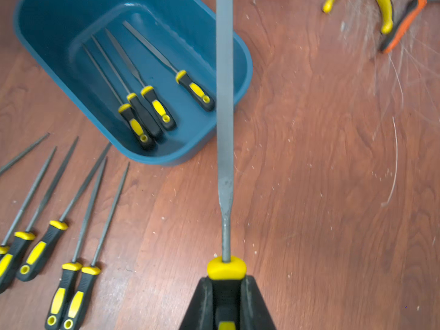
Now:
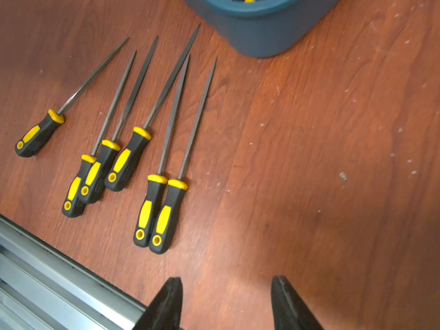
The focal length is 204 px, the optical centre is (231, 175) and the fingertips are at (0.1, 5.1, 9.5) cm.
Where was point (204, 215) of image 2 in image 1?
[114, 293]
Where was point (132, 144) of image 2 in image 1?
[47, 237]
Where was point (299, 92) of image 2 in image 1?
[189, 195]
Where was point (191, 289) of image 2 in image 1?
out of view
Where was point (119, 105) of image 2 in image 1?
[36, 196]
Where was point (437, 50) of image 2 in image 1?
[268, 174]
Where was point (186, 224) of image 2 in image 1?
[98, 303]
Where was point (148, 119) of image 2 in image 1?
[65, 211]
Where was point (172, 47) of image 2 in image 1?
[91, 147]
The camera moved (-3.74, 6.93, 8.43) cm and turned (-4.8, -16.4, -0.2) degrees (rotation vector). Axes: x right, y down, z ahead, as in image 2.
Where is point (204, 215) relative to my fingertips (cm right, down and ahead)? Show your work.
In image 1: (114, 293)
Lens distortion: small, but non-square pixels can throw off triangulation
Estimated depth ≈ 18.4 cm
Right of the camera ≈ -2.4 cm
Down from the camera ≈ 3.3 cm
From the fingertips = (right, down, depth) - fingertips = (-2.4, 3.3, 18.4) - (0.1, 5.1, 9.5) = (-2.5, -1.8, 8.9) cm
If I closed now, would that point be between the fingertips? no
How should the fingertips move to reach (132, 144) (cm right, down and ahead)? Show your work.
In image 1: (47, 237)
Lens distortion: small, but non-square pixels can throw off triangulation
Estimated depth ≈ 19.5 cm
Right of the camera ≈ -9.4 cm
Down from the camera ≈ -2.7 cm
From the fingertips = (right, down, depth) - fingertips = (-9.4, -2.7, 19.5) - (0.1, 5.1, 9.5) = (-9.5, -7.8, 10.0) cm
If I closed now, would that point be between the fingertips? no
